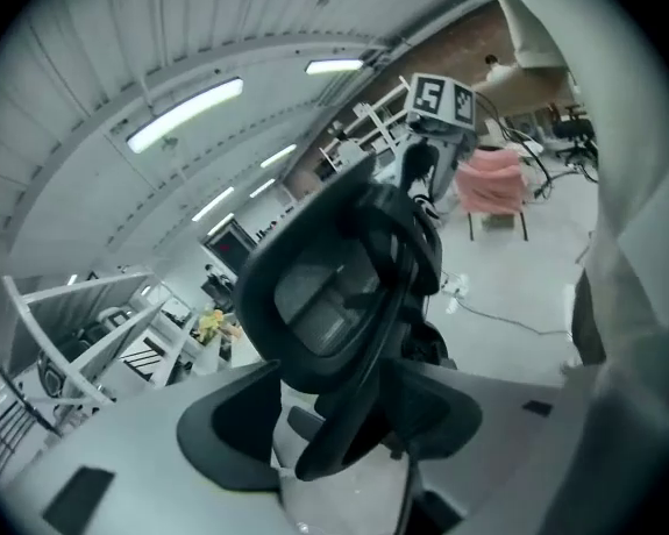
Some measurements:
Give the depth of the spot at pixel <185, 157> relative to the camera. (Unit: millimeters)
1924 mm, roughly.
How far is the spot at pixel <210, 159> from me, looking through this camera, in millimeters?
Depth: 2357 mm.
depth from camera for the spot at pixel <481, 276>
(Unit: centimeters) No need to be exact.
The camera is 118 cm from the spot at pixel <481, 276>.
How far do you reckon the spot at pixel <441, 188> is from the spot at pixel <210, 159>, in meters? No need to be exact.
About 3.57 m.
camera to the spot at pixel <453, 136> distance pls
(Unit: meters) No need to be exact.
0.22 m from the camera.
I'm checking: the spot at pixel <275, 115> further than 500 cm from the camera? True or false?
False.
